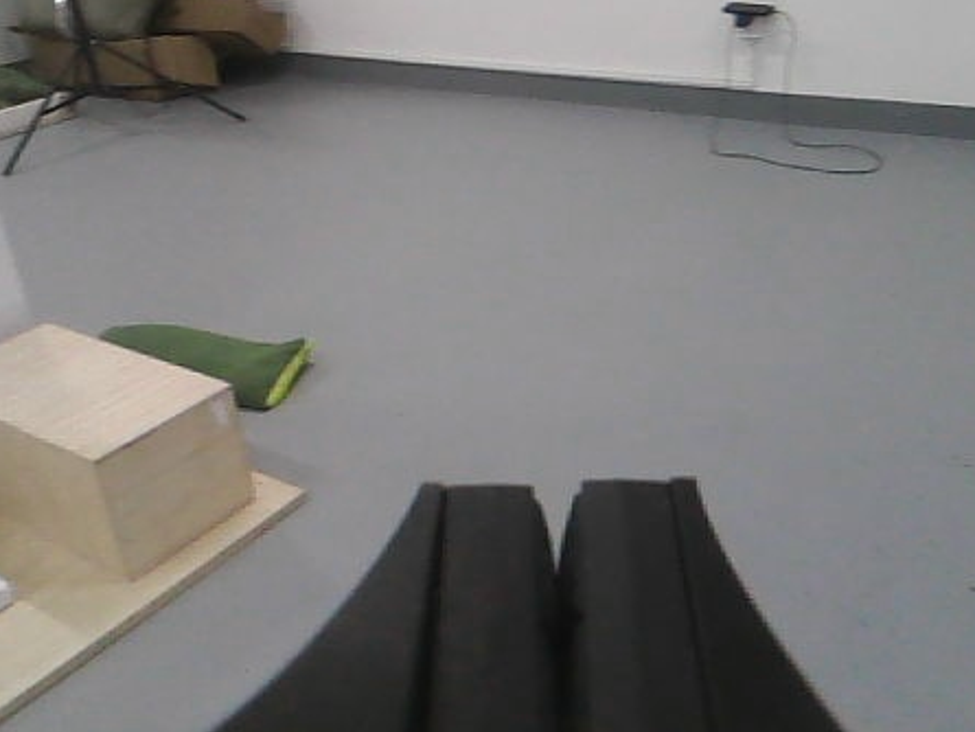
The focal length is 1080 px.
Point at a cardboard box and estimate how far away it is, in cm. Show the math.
Location: (99, 443)
Edge pixels: (53, 539), (117, 348)
Span in pixels = √((117 - 53)² + (539 - 348)²) = 201 px
Real span ≈ 30.6 cm
Depth = focal length × real span / span in pixels = 1080 × 30.6 / 201 = 164.4 cm
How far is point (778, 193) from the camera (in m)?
2.814
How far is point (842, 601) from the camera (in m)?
1.422
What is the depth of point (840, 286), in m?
2.287
